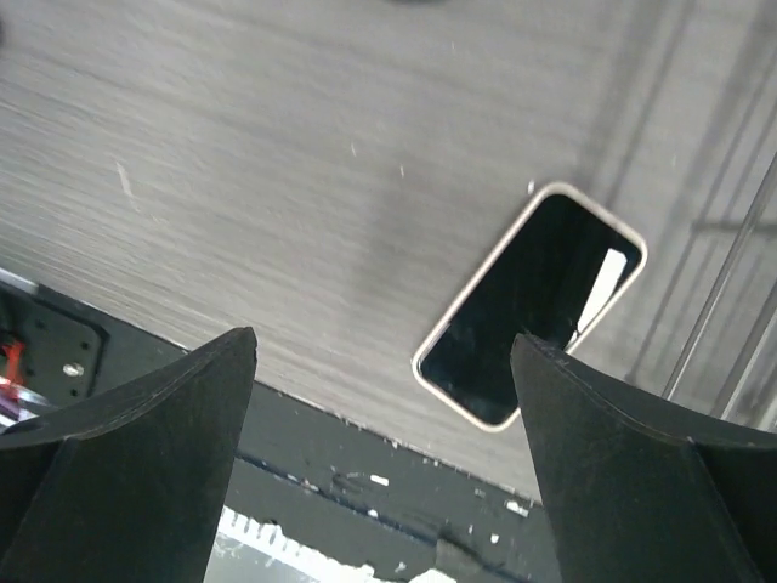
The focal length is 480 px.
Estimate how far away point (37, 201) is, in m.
0.350
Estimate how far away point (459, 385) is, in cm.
31.0
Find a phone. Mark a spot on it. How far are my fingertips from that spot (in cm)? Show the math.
Where the fingertips would meet: at (381, 348), depth ≈ 14.9 cm
Phone: at (567, 258), depth ≈ 28.3 cm
Forward = object depth - fingertip depth = 28.3 - 14.9 = 13.4 cm
Right of the fingertips ≈ 10.9 cm
Down from the fingertips ≈ -3.8 cm
Distance = √(forward² + right² + down²) = √(13.4² + 10.9² + (-3.8)²) = 17.7 cm
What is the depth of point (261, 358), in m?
0.337
